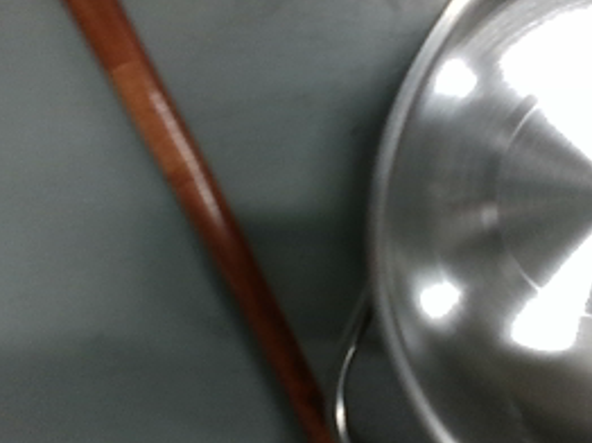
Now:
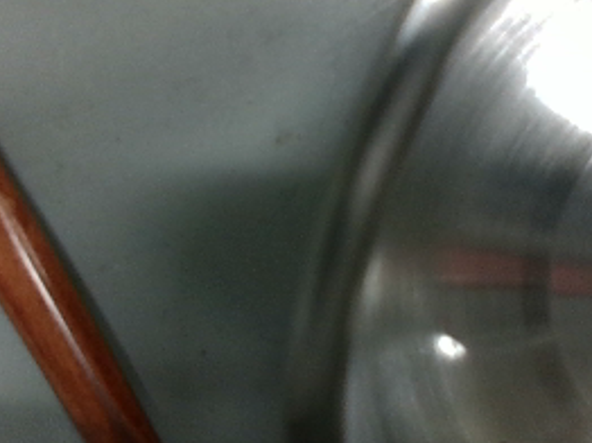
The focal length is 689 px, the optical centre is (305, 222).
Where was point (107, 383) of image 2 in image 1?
[250, 271]
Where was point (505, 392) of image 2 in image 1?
[482, 281]
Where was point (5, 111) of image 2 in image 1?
[192, 112]
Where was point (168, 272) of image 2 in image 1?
[284, 208]
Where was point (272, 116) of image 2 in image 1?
[349, 117]
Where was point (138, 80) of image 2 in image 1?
[272, 94]
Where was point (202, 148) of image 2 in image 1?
[307, 135]
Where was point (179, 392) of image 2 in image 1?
[288, 281]
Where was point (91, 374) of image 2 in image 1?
[241, 265]
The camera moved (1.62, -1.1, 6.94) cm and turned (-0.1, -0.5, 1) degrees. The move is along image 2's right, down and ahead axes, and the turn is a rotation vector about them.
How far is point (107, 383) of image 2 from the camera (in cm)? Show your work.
Match in image 1: (250, 271)
Lens distortion: small
With the camera's turn undone = (250, 271) rotated by (0.1, 0.5, -1) degrees = (257, 271)
Shift in x = 257 - 107 = 150 px
Pixels from centre = 257 - 305 = -48 px
Depth = (focal length * move right - pixels from centre * move ahead) / shift = (689 * 1.62 - (-48) * 6.94) / 150 = (1116.18 - (-333.12)) / 150 = 1449.3 / 150 = 9.7 cm
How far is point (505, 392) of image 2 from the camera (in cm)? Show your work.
Match in image 1: (482, 281)
Lens distortion: small
With the camera's turn undone = (482, 281) rotated by (0.1, 0.5, -1) degrees = (489, 277)
Shift in y = 277 - 392 = -115 px
Pixels from centre = 277 - 222 = 55 px
Depth = (focal length * move down - pixels from centre * move ahead) / shift = (689 * (-1.1) - 55 * 6.94) / (-115) = (-757.9 - 381.7) / (-115) = -1139.6 / (-115) = 9.9 cm
